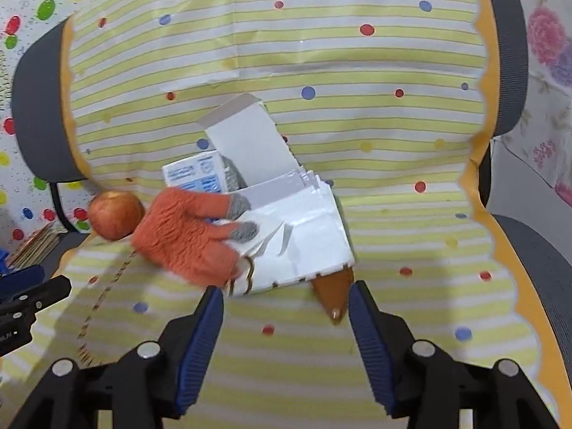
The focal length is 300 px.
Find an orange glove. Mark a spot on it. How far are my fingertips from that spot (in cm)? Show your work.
Where the fingertips would meet: at (286, 302), depth ≈ 12.9 cm
Orange glove: at (192, 241), depth ≈ 31.3 cm
Forward = object depth − fingertip depth = 31.3 − 12.9 = 18.4 cm
Right of the fingertips ≈ -9.9 cm
Down from the fingertips ≈ -1.2 cm
Distance = √(forward² + right² + down²) = √(18.4² + (-9.9)² + (-1.2)²) = 20.9 cm
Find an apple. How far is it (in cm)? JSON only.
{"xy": [116, 214], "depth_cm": 37.5}
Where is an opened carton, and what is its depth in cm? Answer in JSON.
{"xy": [246, 148], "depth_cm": 33.8}
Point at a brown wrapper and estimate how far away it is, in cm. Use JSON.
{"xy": [334, 293], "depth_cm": 26.0}
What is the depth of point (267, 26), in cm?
27.7
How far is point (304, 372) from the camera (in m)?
0.204
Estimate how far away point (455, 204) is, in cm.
34.5
